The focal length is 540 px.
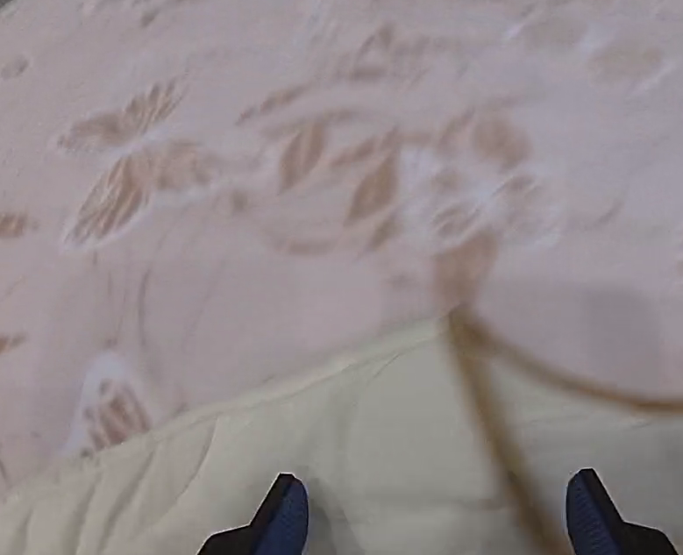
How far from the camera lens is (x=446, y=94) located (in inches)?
10.09

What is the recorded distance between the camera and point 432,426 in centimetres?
15.0

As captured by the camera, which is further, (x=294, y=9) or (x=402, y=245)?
(x=294, y=9)

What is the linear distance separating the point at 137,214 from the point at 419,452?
0.495 feet

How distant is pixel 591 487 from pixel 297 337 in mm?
103

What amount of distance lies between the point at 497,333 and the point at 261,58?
0.705ft

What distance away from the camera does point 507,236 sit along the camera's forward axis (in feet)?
0.64

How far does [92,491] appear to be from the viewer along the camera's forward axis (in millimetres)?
145

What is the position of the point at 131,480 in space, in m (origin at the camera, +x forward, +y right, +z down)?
(0.147, -0.065, 0.058)

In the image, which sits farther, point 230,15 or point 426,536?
point 230,15

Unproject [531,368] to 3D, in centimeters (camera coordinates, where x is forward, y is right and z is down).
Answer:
(15.9, 5.9, 2.8)

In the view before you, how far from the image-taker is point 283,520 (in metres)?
0.10

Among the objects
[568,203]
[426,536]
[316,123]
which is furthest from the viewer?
[316,123]

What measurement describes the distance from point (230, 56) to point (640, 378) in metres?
0.27

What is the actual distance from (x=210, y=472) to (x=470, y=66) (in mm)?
238

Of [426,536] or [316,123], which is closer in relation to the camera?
[426,536]

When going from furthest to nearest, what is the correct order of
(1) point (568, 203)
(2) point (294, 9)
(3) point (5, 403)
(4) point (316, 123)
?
1. (2) point (294, 9)
2. (4) point (316, 123)
3. (1) point (568, 203)
4. (3) point (5, 403)

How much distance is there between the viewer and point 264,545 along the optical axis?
0.299ft

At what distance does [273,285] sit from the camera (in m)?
0.19

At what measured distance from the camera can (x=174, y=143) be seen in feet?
0.81

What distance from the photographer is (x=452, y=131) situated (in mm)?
236

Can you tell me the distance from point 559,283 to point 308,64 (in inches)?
7.30

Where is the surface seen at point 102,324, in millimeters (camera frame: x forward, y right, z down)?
(183, -88, 15)
